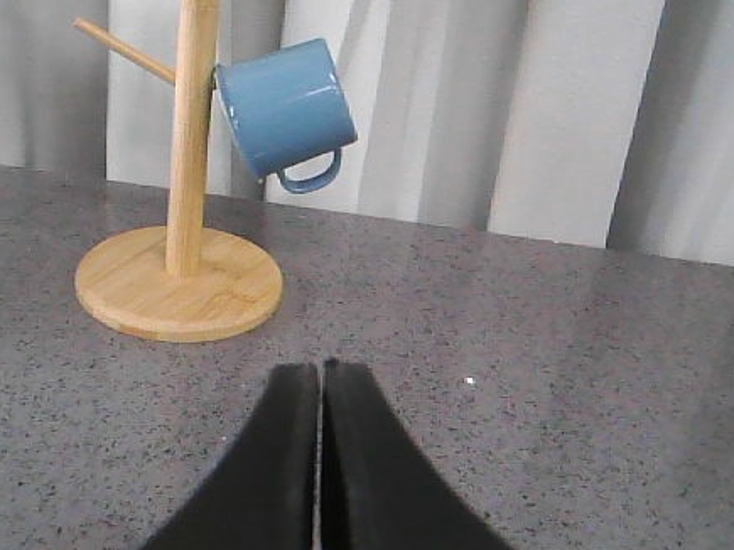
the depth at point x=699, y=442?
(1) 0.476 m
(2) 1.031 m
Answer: 1
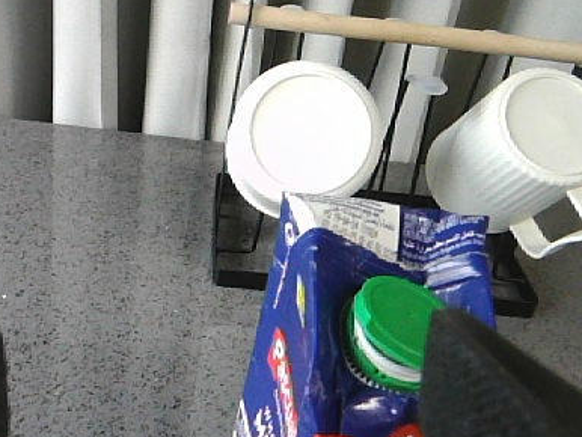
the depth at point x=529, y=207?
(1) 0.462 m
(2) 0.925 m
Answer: 1
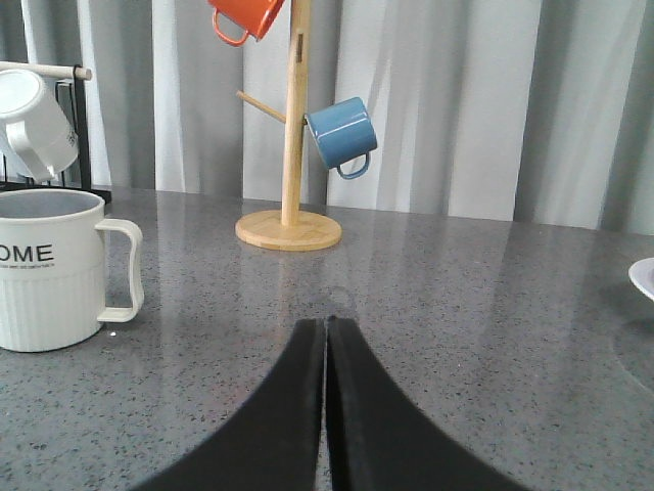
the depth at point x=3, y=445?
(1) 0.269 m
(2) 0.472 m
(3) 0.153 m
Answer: 1
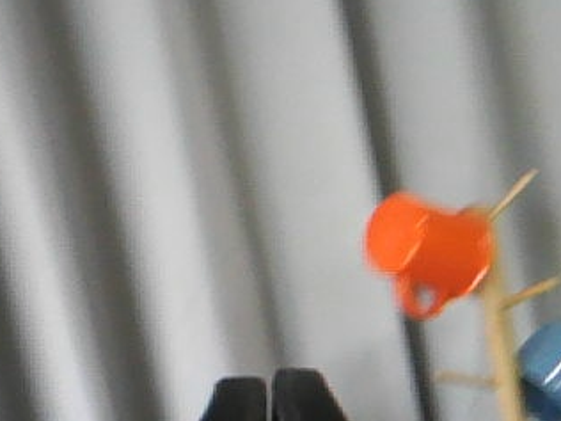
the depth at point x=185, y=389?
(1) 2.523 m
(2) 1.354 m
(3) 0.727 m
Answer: 3
